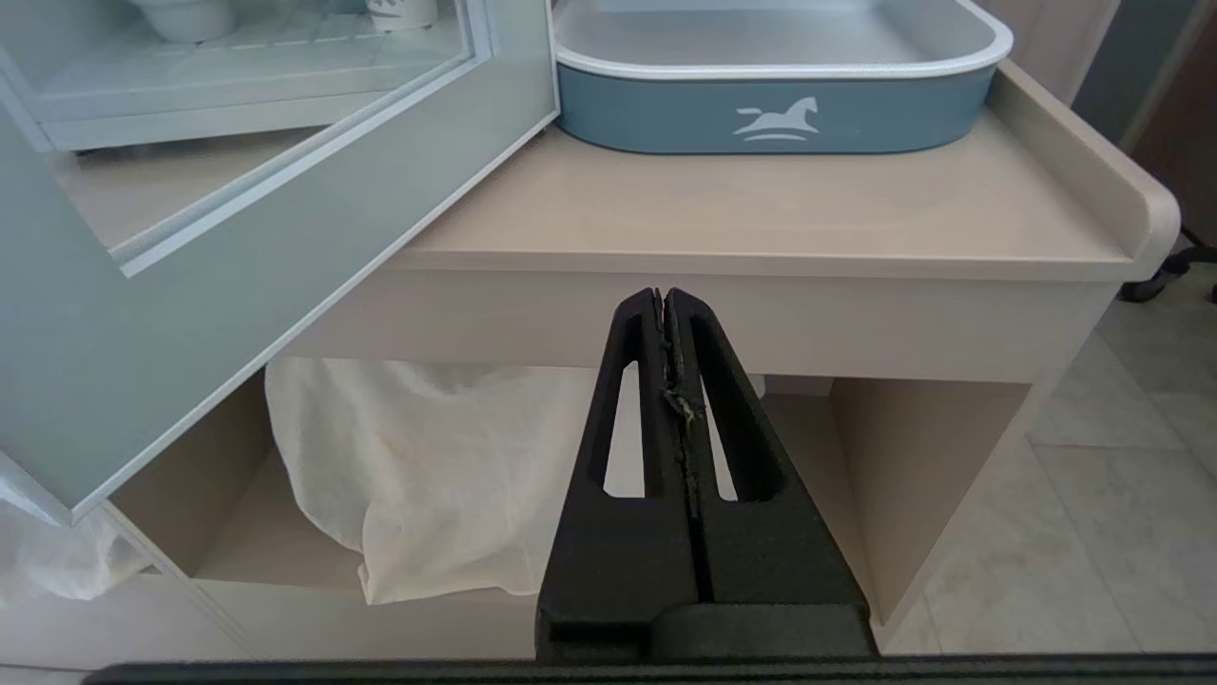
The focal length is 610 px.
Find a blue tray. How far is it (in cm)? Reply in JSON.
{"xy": [775, 85], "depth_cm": 40.0}
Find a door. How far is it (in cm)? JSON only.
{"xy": [190, 313], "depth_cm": 23.3}
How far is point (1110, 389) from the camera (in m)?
1.384
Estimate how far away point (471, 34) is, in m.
0.366
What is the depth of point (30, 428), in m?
0.192
